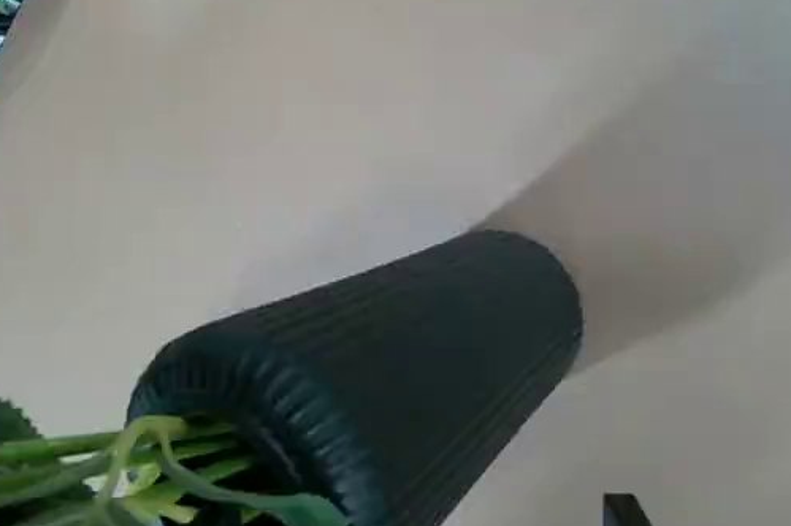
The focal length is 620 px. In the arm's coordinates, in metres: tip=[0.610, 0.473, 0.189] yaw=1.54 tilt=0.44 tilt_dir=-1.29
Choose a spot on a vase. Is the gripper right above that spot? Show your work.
Vase: at (452, 355)
Spot straight below the gripper: (497, 419)
Offset right in the image ≈ -0.014 m
Offset up in the image ≈ 0.022 m
Image right, in the arm's axes = (cos(yaw), sin(yaw)) = (cos(1.54), sin(1.54)) = (0.031, 1.000)
Image up, in the arm's axes = (-sin(yaw), cos(yaw)) = (-1.000, 0.031)
Move = offset right × image right + offset up × image up = -0.014 × (0.031, 1.000) + 0.022 × (-1.000, 0.031) = (-0.022, -0.013) m
New position = tip + move = (0.610, 0.473) + (-0.022, -0.013) = (0.588, 0.460) m
Distance to move = √((-0.022)² + (-0.013)²) = 0.026 m
Lined up (within 0.02 m)? 0.026 ≥ 0.02, so no
